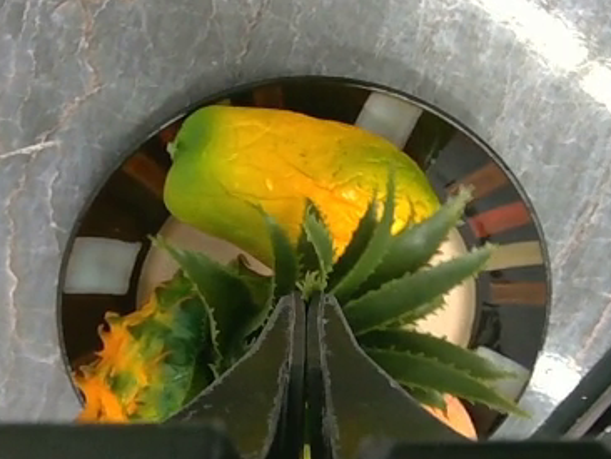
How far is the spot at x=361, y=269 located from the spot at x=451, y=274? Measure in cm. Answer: 2.5 centimeters
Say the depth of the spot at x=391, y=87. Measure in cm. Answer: 29.1 centimeters
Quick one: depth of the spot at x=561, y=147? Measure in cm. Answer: 30.7 centimeters
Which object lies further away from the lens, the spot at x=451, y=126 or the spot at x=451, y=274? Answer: The spot at x=451, y=126
